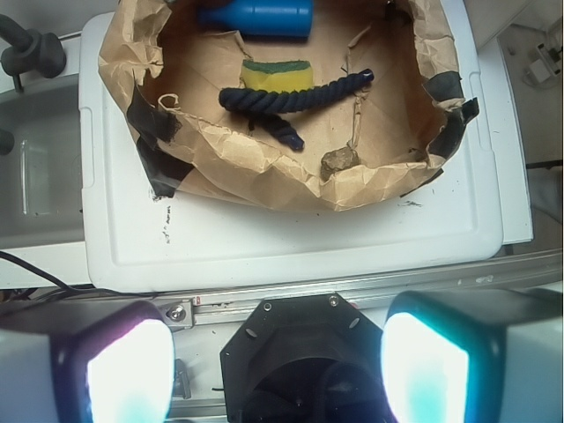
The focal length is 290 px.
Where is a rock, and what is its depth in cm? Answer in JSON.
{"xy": [339, 160], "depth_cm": 26.0}
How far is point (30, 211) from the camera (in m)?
0.306
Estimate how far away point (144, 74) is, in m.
0.190
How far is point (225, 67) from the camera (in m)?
0.289
